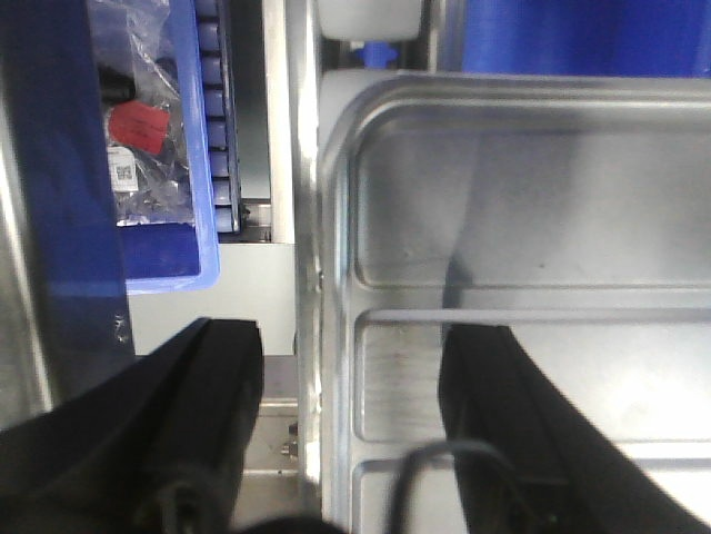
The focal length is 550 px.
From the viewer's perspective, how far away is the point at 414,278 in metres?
0.128

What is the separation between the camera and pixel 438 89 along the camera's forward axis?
112 mm

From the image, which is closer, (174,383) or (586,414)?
(174,383)

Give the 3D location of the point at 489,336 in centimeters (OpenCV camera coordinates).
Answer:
(3.0, 1.9, 11.1)

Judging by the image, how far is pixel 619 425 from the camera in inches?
5.57

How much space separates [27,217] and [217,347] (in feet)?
0.148

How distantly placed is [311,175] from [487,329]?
1.96 inches

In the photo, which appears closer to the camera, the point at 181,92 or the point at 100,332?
the point at 100,332

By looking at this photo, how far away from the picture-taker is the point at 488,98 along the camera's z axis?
0.371 feet

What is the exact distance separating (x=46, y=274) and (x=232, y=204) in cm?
57.8

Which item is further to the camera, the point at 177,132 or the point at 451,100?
the point at 177,132

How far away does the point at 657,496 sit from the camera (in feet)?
0.225

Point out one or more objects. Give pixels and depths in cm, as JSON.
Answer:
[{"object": "tray floor", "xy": [533, 223], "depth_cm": 12.6}]

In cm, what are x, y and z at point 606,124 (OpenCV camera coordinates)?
(5.7, -2.5, 11.8)

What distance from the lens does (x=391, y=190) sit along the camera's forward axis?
12.1 cm

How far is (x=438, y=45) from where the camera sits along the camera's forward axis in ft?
0.547

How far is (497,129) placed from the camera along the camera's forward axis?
11.7 centimetres
